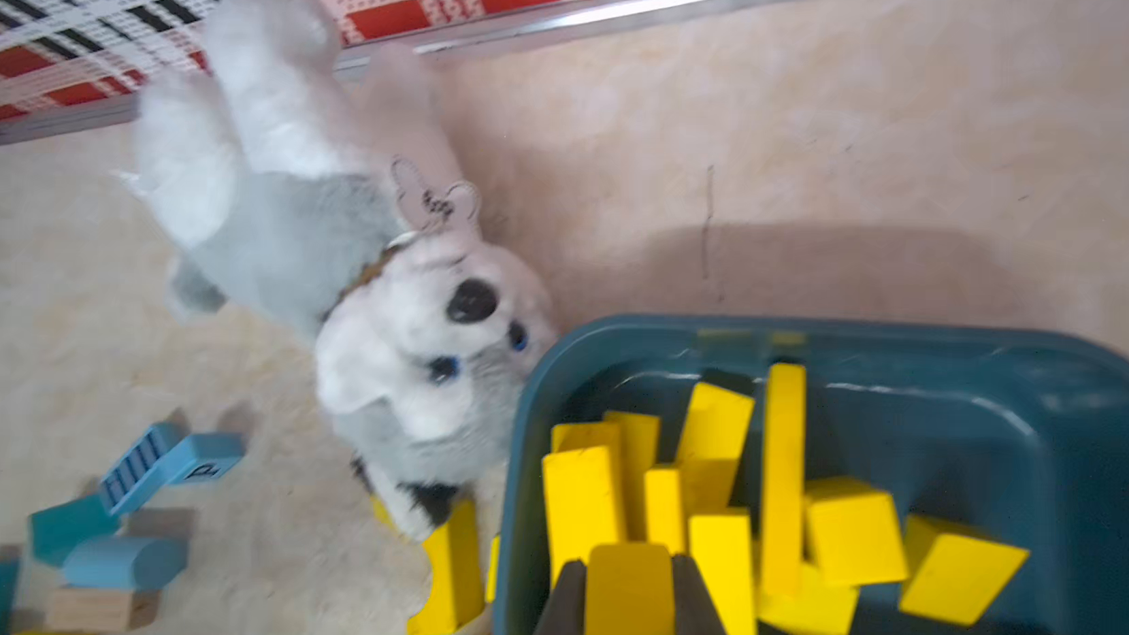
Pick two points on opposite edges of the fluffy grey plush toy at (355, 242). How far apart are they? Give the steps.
Real size: about 20.2 cm
Opposite edges: (184, 73), (516, 400)
Size in the image = sqrt((516 - 184)^2 + (400 - 73)^2) = 466 px
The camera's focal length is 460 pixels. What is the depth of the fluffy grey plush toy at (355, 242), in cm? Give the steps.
Distance = focal length * real size / size in the image = 460 * 20.2 / 466 = 19.9 cm
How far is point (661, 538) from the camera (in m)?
0.197
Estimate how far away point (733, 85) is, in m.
0.279
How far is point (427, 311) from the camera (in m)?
0.185
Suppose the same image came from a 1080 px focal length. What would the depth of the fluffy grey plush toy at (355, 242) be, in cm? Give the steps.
Distance = focal length * real size / size in the image = 1080 * 20.2 / 466 = 46.8 cm
